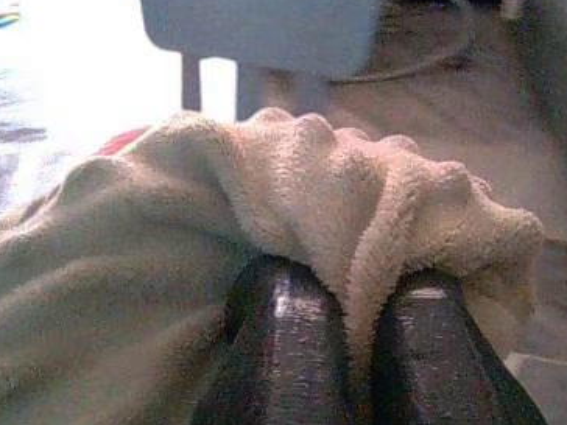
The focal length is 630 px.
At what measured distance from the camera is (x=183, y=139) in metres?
0.105

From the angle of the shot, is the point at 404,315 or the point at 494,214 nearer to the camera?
the point at 404,315

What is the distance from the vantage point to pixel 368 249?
0.079 m

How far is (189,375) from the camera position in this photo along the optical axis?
0.100 m

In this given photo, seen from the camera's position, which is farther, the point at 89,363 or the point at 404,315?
the point at 89,363

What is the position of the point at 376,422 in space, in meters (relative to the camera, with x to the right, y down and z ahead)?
(0.010, 0.023, 0.068)

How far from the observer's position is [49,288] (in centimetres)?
10.3

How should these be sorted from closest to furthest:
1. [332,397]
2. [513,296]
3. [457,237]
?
[332,397]
[457,237]
[513,296]

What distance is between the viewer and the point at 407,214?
0.276 feet

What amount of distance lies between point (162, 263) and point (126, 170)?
0.017m

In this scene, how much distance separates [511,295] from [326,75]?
28.50 inches

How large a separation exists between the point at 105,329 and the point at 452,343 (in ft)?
0.194

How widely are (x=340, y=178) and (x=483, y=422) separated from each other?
4.0 centimetres

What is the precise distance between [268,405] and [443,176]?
0.048m

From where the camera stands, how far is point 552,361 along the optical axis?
1.002 m

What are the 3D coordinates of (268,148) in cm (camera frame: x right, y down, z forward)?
(-0.2, -1.0, 10.2)

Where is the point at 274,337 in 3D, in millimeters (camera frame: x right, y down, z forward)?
(-1, 13, 67)

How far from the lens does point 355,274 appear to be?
7.8 cm

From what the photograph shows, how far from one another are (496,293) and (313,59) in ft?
2.384

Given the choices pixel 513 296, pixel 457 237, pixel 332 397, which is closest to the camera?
pixel 332 397

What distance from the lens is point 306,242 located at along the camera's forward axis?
84mm

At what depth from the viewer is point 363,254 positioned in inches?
3.13

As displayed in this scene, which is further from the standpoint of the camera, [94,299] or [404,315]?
[94,299]
